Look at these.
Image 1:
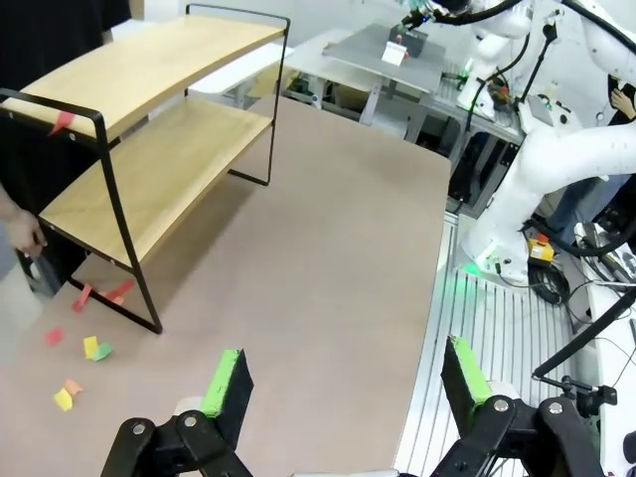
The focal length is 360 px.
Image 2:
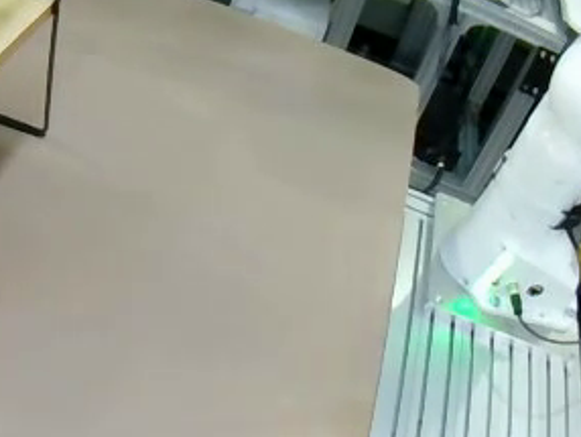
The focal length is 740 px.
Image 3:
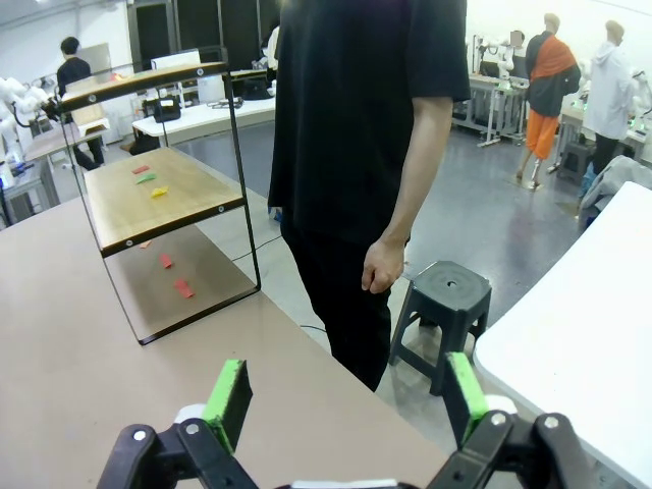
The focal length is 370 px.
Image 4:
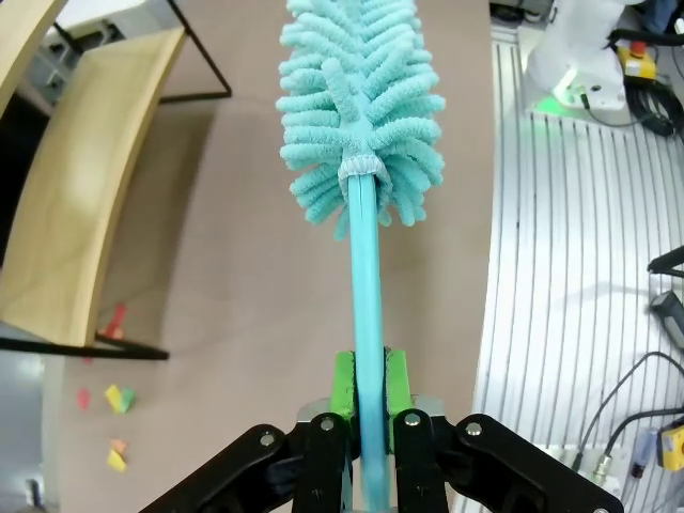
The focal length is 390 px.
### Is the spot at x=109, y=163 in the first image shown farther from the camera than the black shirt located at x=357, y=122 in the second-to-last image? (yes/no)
no

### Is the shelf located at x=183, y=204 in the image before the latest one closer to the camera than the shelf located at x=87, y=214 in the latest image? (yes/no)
no

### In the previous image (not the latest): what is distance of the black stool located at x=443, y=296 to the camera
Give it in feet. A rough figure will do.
4

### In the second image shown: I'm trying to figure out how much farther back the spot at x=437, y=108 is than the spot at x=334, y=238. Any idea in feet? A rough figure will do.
5

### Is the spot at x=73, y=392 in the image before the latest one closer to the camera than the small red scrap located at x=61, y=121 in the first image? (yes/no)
no

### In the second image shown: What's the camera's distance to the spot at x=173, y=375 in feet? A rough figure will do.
2

